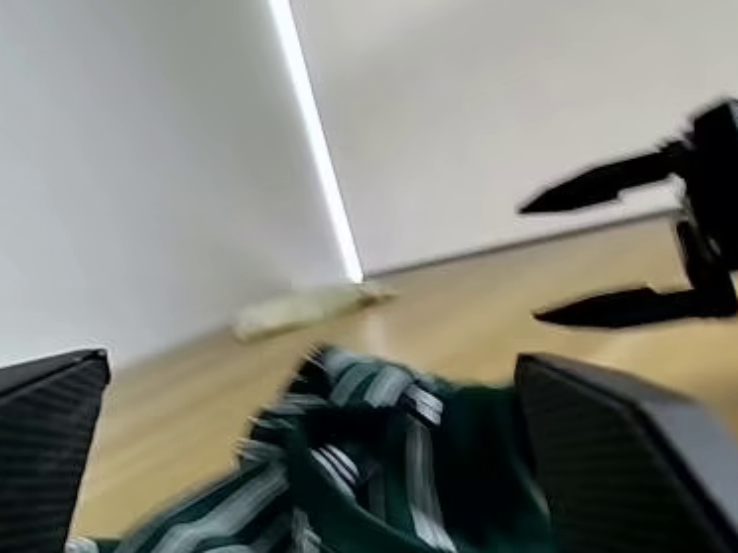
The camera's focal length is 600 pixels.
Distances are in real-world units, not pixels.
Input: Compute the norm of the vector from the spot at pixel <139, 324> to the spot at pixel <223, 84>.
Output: ~41.8 centimeters.
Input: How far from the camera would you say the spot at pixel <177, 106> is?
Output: ~90.6 centimeters.
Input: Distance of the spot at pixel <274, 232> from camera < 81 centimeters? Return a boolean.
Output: False
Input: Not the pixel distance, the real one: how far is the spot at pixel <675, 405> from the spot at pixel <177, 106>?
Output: ~93.9 centimeters.
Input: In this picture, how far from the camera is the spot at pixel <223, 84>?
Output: ~97.0 centimeters.
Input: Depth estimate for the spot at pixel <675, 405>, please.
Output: ~7.2 centimeters.
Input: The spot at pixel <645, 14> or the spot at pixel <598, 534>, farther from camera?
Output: The spot at pixel <645, 14>.
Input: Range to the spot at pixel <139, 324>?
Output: ~83.1 centimeters.
